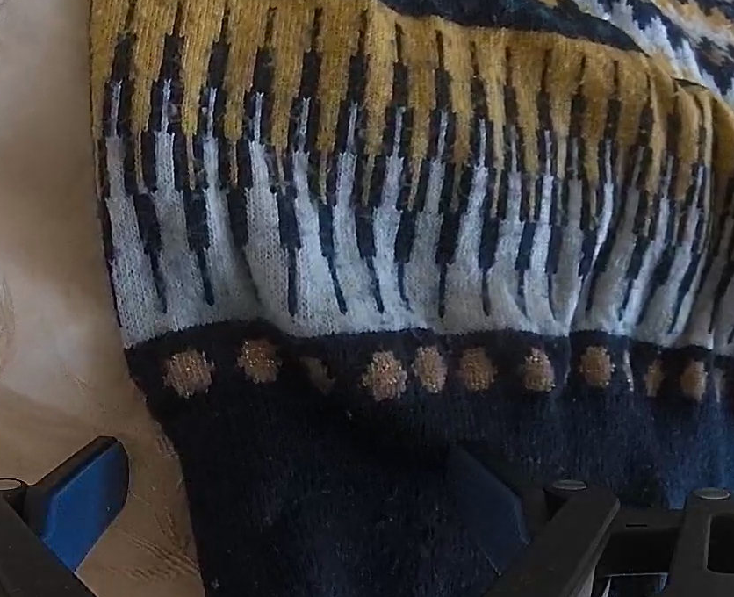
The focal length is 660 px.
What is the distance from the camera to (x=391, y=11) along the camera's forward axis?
16.3 centimetres

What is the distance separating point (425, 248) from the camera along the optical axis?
0.554 ft

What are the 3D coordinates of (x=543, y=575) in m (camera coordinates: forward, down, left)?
(0.075, 0.034, -0.023)

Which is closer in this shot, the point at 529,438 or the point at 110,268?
the point at 110,268

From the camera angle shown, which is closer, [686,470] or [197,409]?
[197,409]

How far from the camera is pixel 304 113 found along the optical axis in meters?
0.153

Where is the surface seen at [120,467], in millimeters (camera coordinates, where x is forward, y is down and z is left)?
(127, 36, 51)

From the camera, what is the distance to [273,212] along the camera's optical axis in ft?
0.473

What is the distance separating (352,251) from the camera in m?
0.159

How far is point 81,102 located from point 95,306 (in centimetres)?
5.1

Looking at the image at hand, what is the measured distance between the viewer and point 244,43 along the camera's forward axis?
0.150 m

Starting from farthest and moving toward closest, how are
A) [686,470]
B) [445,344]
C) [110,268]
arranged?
[686,470]
[445,344]
[110,268]

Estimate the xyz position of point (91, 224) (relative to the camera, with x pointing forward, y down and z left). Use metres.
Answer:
(0.144, -0.018, 0.064)

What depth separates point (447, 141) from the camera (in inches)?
6.42

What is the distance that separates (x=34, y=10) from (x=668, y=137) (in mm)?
185

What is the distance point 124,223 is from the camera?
0.138 metres

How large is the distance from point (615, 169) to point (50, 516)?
174 millimetres

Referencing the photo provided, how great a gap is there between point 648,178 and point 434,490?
112 millimetres

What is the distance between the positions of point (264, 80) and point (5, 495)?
11.0 centimetres

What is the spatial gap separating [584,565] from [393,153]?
4.33 inches

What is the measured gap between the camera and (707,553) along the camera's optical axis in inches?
2.97

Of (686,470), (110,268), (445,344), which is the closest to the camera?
(110,268)

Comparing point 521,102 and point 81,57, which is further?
point 521,102
